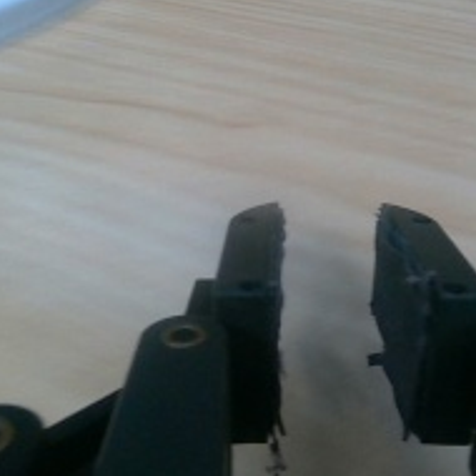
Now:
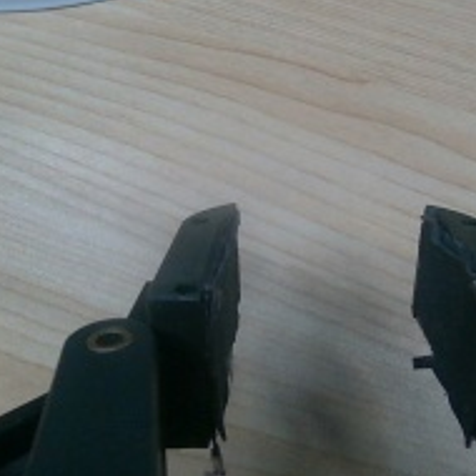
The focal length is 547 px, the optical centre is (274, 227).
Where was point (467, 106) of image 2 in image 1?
[361, 144]
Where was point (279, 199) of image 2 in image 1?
[141, 277]
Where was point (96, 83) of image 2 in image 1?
out of view
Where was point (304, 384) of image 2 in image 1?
out of view
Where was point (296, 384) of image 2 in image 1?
out of view
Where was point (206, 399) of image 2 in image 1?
on the gripper
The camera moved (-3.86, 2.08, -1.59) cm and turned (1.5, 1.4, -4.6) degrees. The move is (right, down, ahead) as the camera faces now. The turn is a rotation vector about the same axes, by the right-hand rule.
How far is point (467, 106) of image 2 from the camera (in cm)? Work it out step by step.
In image 1: (361, 144)
Lens distortion: small
With the camera's turn undone = (361, 144) rotated by (-1.5, -1.4, 4.6) degrees = (353, 166)
Shift in x = 353 - 467 = -114 px
Pixels from centre = 353 - 274 = 79 px
Depth = (focal length * move right - pixels from centre * move ahead) / shift = (547 * (-3.86) - 79 * (-1.59)) / (-114) = (-2111.42 - (-125.61)) / (-114) = -1985.81 / (-114) = 17.4 cm
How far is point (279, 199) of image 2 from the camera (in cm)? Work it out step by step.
In image 1: (141, 277)
Lens distortion: small
With the camera's turn undone = (141, 277) rotated by (-1.5, -1.4, 4.6) degrees = (122, 280)
Shift in x = 122 - 279 = -157 px
Pixels from centre = 122 - 274 = -152 px
Depth = (focal length * move right - pixels from centre * move ahead) / shift = (547 * (-3.86) - (-152) * (-1.59)) / (-157) = (-2111.42 - 241.68) / (-157) = -2353.1 / (-157) = 15.0 cm
